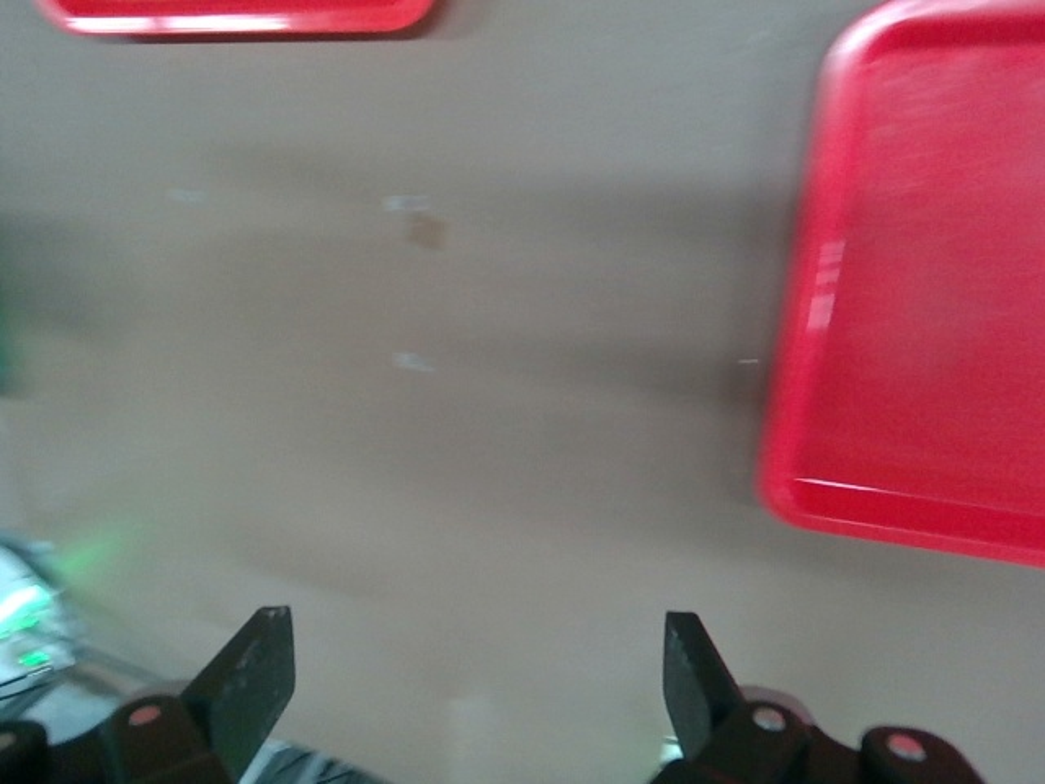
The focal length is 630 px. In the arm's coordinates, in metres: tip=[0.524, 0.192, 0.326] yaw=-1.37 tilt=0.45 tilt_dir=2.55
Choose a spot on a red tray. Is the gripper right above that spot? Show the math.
Red tray: pixel (905, 432)
Spot straight below the gripper: (656, 294)
Error right in the image ≈ 0.177 m
Error up in the image ≈ -0.083 m
Image right, in the arm's axes = (cos(yaw), sin(yaw)) = (cos(-1.37), sin(-1.37)) = (0.199, -0.980)
Image up, in the arm's axes = (-sin(yaw), cos(yaw)) = (0.980, 0.199)
Move = error right * image right + error up * image up = 0.177 * (0.199, -0.980) + (-0.083) * (0.980, 0.199) = (-0.046, -0.190) m
Target = tip + move = (0.524, 0.192) + (-0.046, -0.190) = (0.478, 0.002) m
Length of the move = sqrt((-0.046)^2 + (-0.190)^2) = 0.195 m
Lined up (within 0.02 m)? 0.195 >= 0.02, so no
